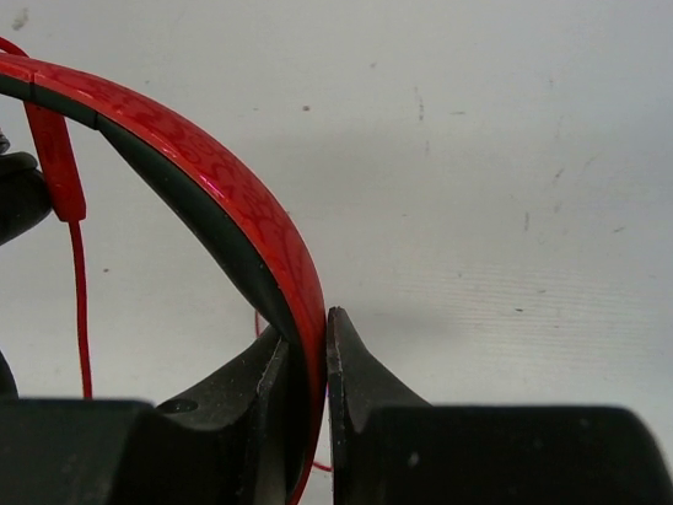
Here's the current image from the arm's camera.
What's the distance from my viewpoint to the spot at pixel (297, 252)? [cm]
11.9
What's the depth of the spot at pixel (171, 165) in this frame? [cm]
10.5
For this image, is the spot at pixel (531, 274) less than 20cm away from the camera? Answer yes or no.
No.
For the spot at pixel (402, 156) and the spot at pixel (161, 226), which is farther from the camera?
spot at pixel (161, 226)
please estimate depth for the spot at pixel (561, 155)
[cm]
37.7
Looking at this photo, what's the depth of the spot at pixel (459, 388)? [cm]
36.4
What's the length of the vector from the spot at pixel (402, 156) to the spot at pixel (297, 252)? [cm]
32.2
